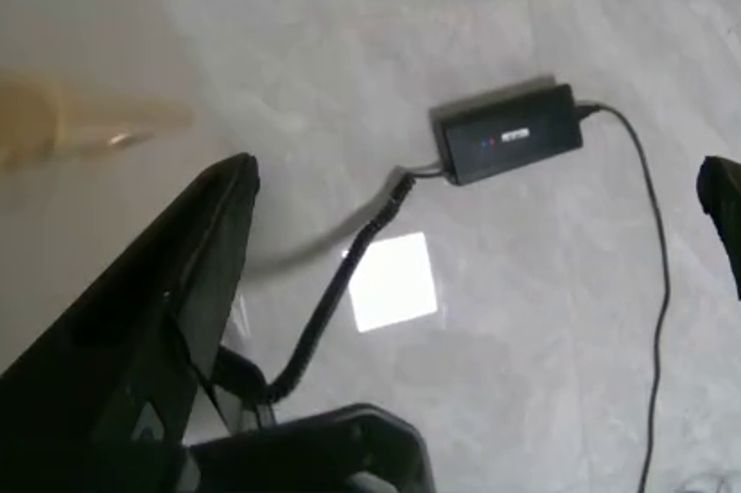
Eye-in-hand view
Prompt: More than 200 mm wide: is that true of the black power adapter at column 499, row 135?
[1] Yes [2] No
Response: [2]

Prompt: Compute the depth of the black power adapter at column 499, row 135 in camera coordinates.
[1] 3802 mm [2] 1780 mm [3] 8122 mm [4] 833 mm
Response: [4]

